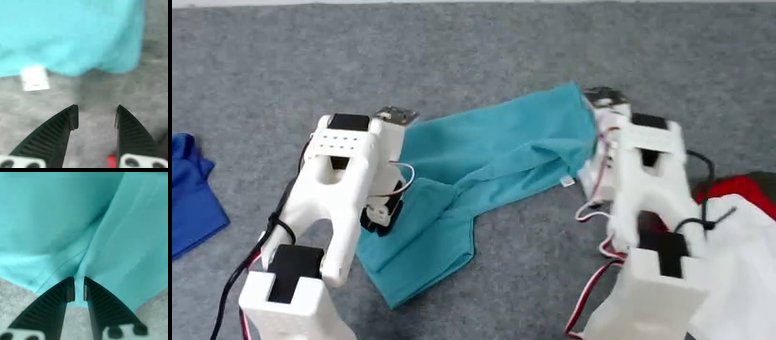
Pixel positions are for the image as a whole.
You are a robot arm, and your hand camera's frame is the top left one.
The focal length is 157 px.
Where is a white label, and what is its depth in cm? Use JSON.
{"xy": [35, 78], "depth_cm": 11.3}
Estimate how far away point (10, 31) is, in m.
0.099
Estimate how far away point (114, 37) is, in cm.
9.9
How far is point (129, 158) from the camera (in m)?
0.076
